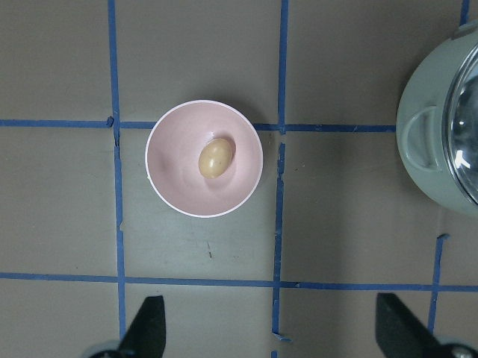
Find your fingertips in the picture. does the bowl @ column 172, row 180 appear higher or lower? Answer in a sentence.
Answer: The bowl @ column 172, row 180 is higher in the picture.
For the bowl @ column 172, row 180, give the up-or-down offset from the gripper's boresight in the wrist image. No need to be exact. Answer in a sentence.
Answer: That's 23 millimeters up, gripper frame.
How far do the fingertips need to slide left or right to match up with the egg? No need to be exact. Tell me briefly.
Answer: 48 millimeters left, more or less.
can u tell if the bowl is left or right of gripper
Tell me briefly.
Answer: Hmm, left.
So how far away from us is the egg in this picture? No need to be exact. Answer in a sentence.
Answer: It's 468 millimeters away.
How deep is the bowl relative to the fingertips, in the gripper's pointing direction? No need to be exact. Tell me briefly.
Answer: Close to 324 millimeters.
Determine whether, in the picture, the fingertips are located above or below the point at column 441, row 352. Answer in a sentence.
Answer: In the picture, the fingertips are above the point at column 441, row 352.
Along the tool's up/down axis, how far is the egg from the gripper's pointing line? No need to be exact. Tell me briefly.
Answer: Around 54 millimeters up, I think.
